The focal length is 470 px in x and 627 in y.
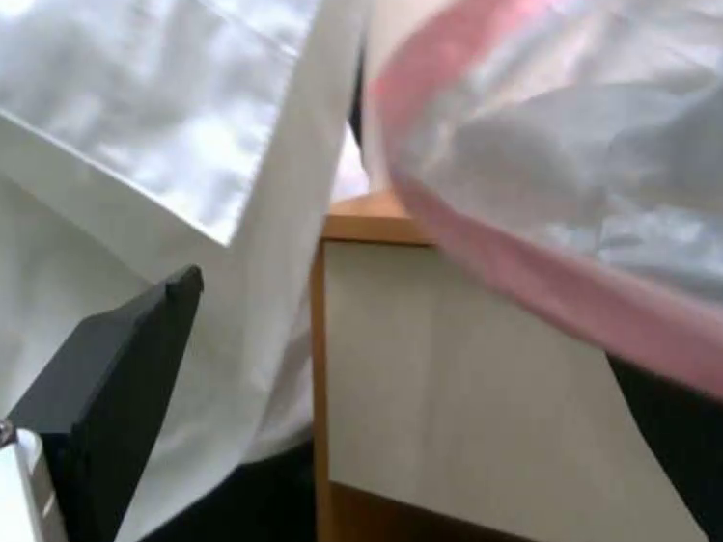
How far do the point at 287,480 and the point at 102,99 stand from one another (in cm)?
33.3

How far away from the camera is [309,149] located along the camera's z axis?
180 mm

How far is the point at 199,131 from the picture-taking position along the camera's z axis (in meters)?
0.132

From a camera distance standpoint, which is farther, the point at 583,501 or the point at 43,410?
the point at 583,501

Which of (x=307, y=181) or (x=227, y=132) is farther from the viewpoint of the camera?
(x=307, y=181)

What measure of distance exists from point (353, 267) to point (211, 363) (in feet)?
0.411

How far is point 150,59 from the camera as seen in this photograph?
0.124m

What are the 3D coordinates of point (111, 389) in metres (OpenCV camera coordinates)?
(-0.044, 0.016, 0.082)

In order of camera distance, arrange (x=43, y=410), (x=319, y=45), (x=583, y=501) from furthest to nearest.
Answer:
1. (x=583, y=501)
2. (x=319, y=45)
3. (x=43, y=410)

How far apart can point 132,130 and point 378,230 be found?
0.635 ft

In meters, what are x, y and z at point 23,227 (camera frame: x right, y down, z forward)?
(-0.126, -0.012, 0.171)

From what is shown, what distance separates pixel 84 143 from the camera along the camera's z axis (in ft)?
0.406

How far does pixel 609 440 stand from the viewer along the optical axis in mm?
281

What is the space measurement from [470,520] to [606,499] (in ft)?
0.282

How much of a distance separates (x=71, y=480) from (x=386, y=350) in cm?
26.5

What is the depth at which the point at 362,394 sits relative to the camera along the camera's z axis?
0.343 meters

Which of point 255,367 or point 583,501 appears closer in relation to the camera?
point 255,367

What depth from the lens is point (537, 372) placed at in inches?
11.44

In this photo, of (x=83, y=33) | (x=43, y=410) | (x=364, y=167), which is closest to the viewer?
(x=43, y=410)

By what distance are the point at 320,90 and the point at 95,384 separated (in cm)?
11.0

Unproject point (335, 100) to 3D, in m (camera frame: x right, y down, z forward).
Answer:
(-0.010, -0.047, 0.174)

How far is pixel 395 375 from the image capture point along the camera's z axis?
330 mm

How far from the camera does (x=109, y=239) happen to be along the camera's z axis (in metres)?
0.173
